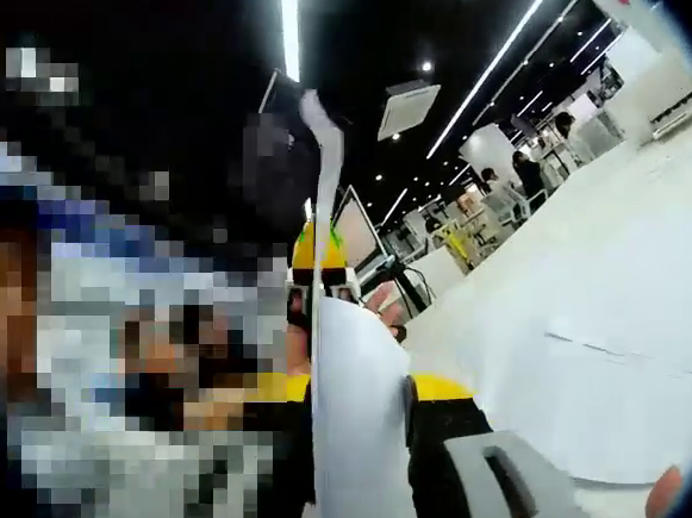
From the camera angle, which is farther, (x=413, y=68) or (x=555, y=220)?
(x=413, y=68)

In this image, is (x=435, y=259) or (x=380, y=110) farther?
(x=380, y=110)

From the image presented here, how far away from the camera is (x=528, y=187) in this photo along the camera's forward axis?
2.385 metres

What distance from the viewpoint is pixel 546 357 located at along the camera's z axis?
13.1 cm

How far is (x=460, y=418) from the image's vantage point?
0.209 ft

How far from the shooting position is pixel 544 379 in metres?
0.114

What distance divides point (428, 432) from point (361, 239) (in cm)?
74.3

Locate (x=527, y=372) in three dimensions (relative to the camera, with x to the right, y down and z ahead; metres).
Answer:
(0.132, 0.083, 0.135)

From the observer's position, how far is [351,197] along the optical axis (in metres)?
0.752

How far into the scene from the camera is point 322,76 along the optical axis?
2.145 metres

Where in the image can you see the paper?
(359, 428)

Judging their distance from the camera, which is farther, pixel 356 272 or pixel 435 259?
pixel 435 259

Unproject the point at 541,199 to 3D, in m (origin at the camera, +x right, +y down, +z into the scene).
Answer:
(2.283, -0.723, 2.231)

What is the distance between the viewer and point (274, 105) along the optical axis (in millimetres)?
718

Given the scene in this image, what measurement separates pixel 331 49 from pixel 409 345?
8.792 ft

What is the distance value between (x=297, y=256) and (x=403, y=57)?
3.326m

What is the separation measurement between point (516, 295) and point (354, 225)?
0.593 m

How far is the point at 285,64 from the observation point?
1.528 m
